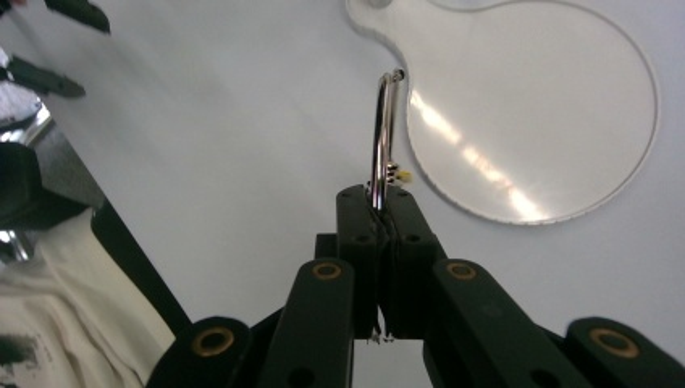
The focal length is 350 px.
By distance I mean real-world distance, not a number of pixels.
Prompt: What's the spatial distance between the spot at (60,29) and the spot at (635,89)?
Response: 53.2cm

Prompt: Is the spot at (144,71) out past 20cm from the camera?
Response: yes

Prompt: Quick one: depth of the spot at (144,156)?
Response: 33.8cm

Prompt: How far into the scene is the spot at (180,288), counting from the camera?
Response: 32.0cm

